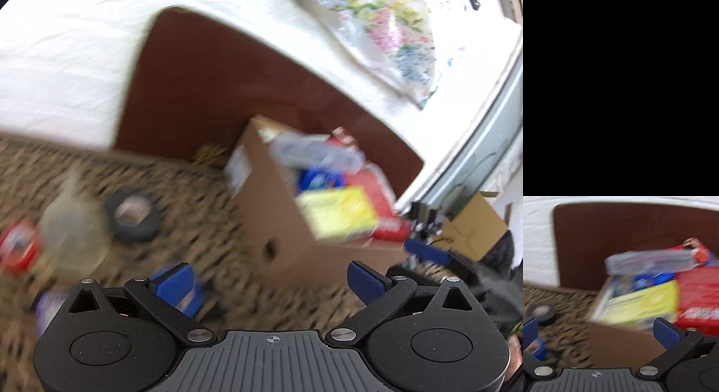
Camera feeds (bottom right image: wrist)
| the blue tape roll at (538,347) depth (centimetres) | 30.2 |
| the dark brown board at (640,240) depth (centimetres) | 43.4 |
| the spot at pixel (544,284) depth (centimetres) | 58.9 |
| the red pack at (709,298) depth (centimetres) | 23.9 |
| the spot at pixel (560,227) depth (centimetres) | 46.3 |
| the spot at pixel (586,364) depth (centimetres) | 30.0 |
